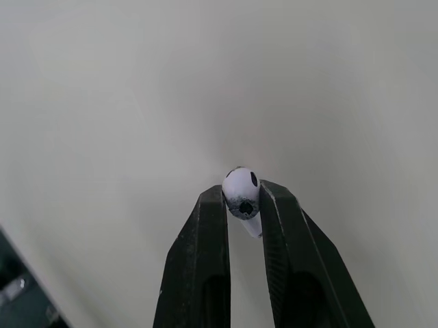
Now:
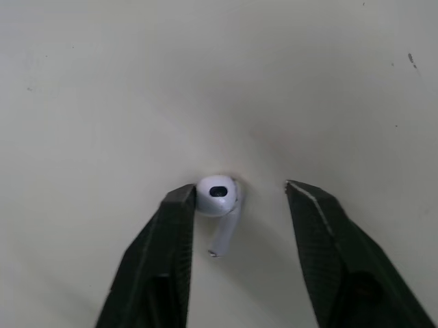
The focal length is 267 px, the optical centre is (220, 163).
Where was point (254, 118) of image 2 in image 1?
[300, 58]
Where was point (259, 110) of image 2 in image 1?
[307, 52]
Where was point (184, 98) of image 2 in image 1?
[243, 13]
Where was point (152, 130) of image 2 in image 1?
[201, 32]
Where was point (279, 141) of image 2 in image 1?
[314, 88]
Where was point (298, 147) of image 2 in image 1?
[328, 100]
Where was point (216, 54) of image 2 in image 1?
out of view
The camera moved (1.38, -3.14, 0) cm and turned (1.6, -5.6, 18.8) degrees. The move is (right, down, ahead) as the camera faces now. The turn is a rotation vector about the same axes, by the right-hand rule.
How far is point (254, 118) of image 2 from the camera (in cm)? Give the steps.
In image 1: (300, 58)
Lens distortion: small
Without the rotation = (300, 58) rotated by (-1.6, 5.6, -18.8) degrees = (290, 39)
Shift in y = 39 - 118 = -79 px
Pixels from centre = 39 - 163 = -124 px
Depth = (focal length * move down - pixels from centre * move ahead) / shift = (267 * (-3.14) - (-124) * 0) / (-79) = (-838.38 - 0) / (-79) = -838.38 / (-79) = 10.6 cm
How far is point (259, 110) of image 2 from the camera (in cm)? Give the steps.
In image 1: (307, 52)
Lens distortion: small
Without the rotation = (307, 52) rotated by (-1.6, 5.6, -18.8) degrees = (294, 31)
Shift in y = 31 - 110 = -79 px
Pixels from centre = 31 - 163 = -132 px
Depth = (focal length * move down - pixels from centre * move ahead) / shift = (267 * (-3.14) - (-132) * 0) / (-79) = (-838.38 - 0) / (-79) = -838.38 / (-79) = 10.6 cm
